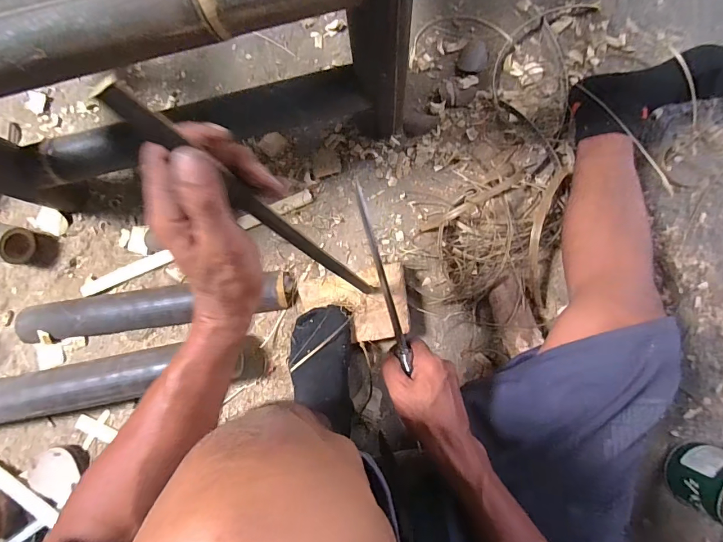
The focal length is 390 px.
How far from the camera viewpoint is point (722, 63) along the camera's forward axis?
0.537 m

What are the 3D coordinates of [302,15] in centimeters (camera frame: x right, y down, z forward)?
(-5.7, -25.0, 37.8)

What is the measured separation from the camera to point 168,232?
25.5 centimetres

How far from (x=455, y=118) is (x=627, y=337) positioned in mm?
443

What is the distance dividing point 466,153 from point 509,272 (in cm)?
22.2

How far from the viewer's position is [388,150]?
67.5 cm

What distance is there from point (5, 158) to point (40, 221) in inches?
6.60

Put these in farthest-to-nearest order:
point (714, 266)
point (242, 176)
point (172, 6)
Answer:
1. point (714, 266)
2. point (172, 6)
3. point (242, 176)

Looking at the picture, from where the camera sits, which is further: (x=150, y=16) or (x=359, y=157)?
(x=359, y=157)

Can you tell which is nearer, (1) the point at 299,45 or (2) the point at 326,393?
(2) the point at 326,393

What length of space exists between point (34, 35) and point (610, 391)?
25.63 inches

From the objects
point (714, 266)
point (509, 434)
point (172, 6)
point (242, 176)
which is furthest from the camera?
point (714, 266)

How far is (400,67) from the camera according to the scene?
50.2 centimetres

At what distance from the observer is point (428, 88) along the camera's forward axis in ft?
2.250

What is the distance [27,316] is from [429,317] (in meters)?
0.684

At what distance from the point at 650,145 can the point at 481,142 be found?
11.06 inches

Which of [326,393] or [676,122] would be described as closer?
[326,393]

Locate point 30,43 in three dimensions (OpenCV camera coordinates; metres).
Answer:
(-0.299, -0.205, 0.349)

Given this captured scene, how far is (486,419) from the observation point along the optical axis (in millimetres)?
460

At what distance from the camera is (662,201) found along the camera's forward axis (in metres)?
0.645

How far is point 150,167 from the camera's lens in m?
0.237

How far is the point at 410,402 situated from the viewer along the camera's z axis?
404 millimetres

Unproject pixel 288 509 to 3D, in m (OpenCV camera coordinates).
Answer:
(-0.026, 0.085, 0.138)
